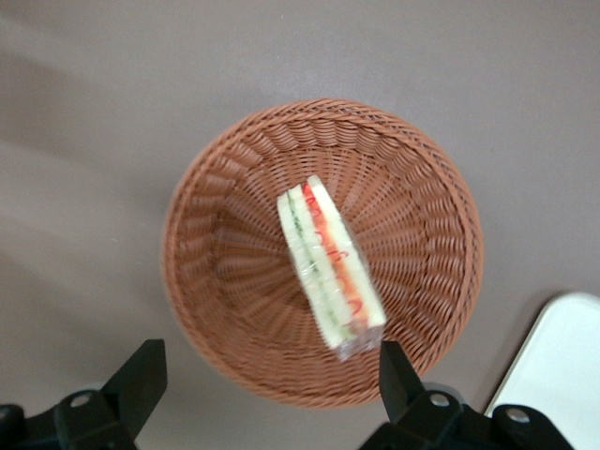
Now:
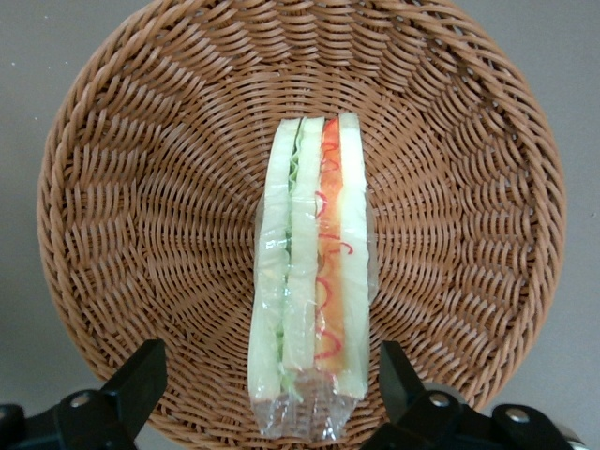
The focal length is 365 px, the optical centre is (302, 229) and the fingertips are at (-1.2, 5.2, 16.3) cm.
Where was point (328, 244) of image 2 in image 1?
[333, 257]
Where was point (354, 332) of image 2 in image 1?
[365, 295]
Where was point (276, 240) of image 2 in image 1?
[307, 268]
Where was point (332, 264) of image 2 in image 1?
[340, 266]
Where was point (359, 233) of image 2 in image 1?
[347, 243]
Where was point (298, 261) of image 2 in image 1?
[322, 273]
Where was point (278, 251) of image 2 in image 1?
[310, 273]
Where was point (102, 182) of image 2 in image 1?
[194, 237]
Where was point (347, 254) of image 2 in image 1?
[345, 257]
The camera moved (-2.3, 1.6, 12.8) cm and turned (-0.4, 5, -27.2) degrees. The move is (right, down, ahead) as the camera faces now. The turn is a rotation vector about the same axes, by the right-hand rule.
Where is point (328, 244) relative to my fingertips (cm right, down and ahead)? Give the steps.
In image 1: (333, 257)
Lens distortion: small
Without the rotation = (333, 257) rotated by (0.4, -5, 27.2) degrees = (287, 258)
Disparity in x = 287 − 328 = -41 px
Pixels from centre = 287 − 302 = -15 px
Depth = (focal length × move right − pixels from centre × move ahead) ÷ disparity = (365 × (-2.3) − (-15) × 12.8) ÷ (-41) = (-839.5 − (-192)) ÷ (-41) = -647.5 ÷ (-41) = 15.8 cm
Right of the camera = (x − centre x) × depth ÷ focal length = (328 − 302) × 15.8 ÷ 365 = 1.1 cm
Down from the camera = (y − centre y) × depth ÷ focal length = (244 − 229) × 15.8 ÷ 365 = 0.6 cm
From the fingertips = (right, down, depth) − fingertips = (1.1, 0.6, 15.8) − (-1.2, 5.2, 16.3) = (2.3, -4.6, -0.5) cm
Between the fingers? no
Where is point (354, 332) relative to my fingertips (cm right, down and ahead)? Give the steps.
In image 1: (365, 295)
Lens distortion: small
Without the rotation = (365, 295) rotated by (0.4, -5, 27.2) degrees = (298, 306)
Disparity in x = 298 − 354 = -56 px
Pixels from centre = 298 − 302 = -4 px
Depth = (focal length × move right − pixels from centre × move ahead) ÷ disparity = (365 × (-2.3) − (-4) × 12.8) ÷ (-56) = (-839.5 − (-51.2)) ÷ (-56) = -788.3 ÷ (-56) = 14.1 cm
Right of the camera = (x − centre x) × depth ÷ focal length = (354 − 302) × 14.1 ÷ 365 = 2.0 cm
Down from the camera = (y − centre y) × depth ÷ focal length = (332 − 229) × 14.1 ÷ 365 = 4.0 cm
From the fingertips = (right, down, depth) − fingertips = (2.0, 4.0, 14.1) − (-1.2, 5.2, 16.3) = (3.2, -1.2, -2.2) cm
Between the fingers? maybe
